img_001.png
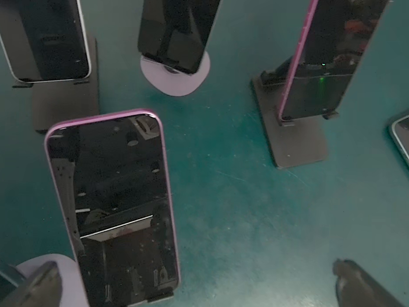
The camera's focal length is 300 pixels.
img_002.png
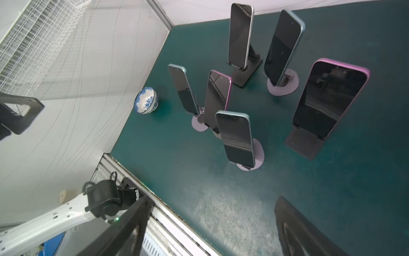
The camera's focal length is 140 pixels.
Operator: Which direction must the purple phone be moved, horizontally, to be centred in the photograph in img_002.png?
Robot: left
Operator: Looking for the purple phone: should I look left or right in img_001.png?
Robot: left
